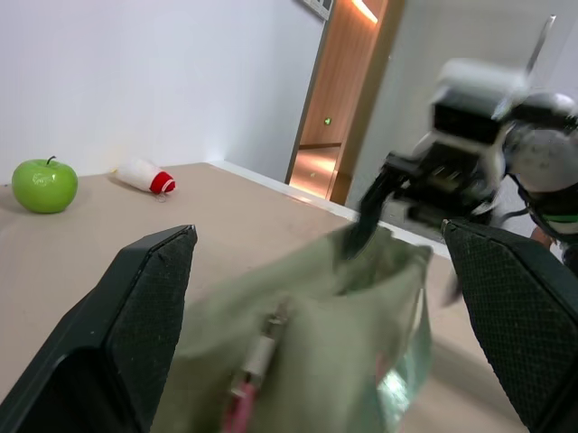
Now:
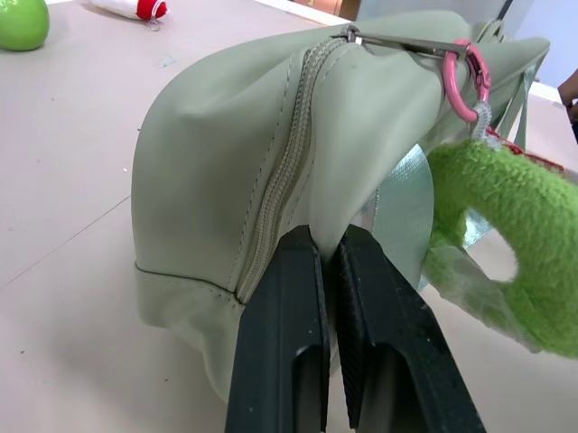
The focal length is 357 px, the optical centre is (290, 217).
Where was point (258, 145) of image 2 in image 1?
hidden
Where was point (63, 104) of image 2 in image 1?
[64, 260]
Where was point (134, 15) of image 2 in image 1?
[147, 189]
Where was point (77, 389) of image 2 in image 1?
out of view
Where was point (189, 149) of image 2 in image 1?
hidden
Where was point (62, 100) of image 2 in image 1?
[64, 257]
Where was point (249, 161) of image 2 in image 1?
hidden
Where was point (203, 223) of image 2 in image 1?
hidden
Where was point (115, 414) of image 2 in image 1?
out of view
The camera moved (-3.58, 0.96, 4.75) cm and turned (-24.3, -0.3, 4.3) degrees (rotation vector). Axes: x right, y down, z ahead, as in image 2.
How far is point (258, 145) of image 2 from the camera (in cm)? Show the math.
In image 1: hidden, so can't triangulate
Depth by eye ~ 10.3 cm
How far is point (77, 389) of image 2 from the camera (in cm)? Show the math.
In image 1: out of view, so can't triangulate
Depth by eye ~ 16.8 cm
